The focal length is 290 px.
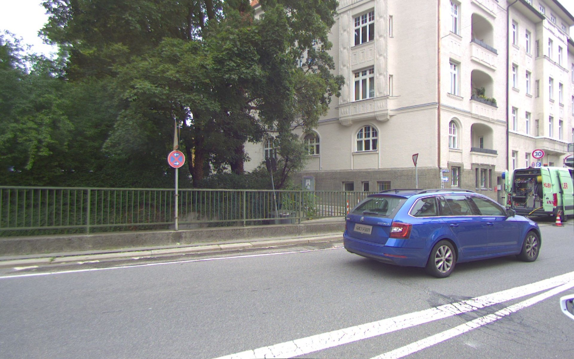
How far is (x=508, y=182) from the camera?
15.3 meters

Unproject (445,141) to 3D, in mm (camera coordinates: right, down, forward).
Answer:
(10310, -2542, 19442)

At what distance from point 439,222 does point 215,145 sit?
894 centimetres

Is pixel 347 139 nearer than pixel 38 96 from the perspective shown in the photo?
No

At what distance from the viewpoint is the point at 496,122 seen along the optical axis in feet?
77.5

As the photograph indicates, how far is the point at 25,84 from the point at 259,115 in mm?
7750

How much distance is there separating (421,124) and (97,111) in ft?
59.0

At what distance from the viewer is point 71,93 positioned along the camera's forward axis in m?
11.4

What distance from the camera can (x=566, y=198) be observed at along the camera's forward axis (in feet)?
46.8

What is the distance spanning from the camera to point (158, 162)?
12715 mm

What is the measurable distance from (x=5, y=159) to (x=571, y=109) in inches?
1957

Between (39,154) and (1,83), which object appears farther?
(39,154)

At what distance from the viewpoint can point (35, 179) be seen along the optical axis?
35.3 feet

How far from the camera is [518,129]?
1022 inches

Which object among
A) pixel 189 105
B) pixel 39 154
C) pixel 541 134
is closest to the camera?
pixel 189 105

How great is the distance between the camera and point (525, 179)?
14.9 metres

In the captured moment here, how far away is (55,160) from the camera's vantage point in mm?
10823

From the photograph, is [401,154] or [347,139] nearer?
[401,154]

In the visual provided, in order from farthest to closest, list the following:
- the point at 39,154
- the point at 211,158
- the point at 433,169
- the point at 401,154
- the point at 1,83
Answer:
the point at 401,154, the point at 433,169, the point at 211,158, the point at 39,154, the point at 1,83

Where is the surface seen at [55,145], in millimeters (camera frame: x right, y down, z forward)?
(-8268, -1217, 10425)

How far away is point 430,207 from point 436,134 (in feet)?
46.4

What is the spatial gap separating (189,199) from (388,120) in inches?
565

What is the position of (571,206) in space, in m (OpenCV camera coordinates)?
(14.89, 1.26, 15.53)
